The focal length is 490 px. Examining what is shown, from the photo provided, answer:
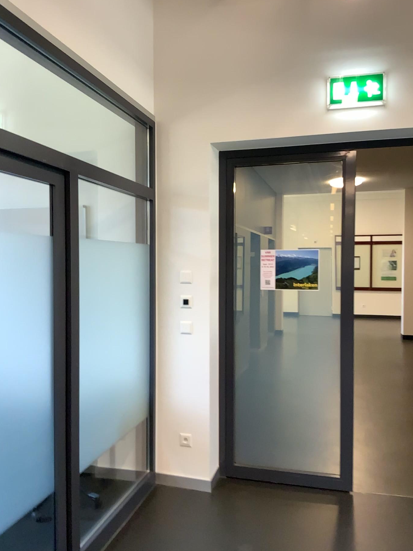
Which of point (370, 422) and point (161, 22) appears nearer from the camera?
point (161, 22)

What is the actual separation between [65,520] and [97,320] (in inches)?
40.0

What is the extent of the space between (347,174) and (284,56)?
0.90 meters

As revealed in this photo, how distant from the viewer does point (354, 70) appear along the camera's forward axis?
10.2ft

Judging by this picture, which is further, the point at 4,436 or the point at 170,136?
the point at 170,136

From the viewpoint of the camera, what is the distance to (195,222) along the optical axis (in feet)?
11.3

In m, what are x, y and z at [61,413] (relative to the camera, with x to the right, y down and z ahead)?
(-0.71, 0.67, 2.37)

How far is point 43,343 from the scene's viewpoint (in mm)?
2233

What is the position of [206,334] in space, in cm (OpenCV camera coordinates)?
(0, 42, 345)

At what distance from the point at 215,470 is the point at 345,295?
5.12ft

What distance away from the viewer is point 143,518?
3.07 metres

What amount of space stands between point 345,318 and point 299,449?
1.05 m

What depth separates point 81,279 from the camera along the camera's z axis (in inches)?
100

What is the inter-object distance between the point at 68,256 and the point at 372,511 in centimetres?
249

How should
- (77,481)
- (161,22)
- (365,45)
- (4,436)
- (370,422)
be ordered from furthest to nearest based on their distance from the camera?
(370,422)
(161,22)
(365,45)
(77,481)
(4,436)

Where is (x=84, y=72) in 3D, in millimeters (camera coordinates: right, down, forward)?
(-628, -1041, 2473)

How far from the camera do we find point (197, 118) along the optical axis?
3401 millimetres

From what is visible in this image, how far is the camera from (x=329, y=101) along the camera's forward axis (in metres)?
3.15

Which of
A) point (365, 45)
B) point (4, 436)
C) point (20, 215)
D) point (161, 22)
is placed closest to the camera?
point (4, 436)

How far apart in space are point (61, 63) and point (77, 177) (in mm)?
540

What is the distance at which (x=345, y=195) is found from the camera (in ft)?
11.1

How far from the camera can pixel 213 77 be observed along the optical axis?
336cm

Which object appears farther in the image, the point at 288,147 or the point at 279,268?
the point at 279,268
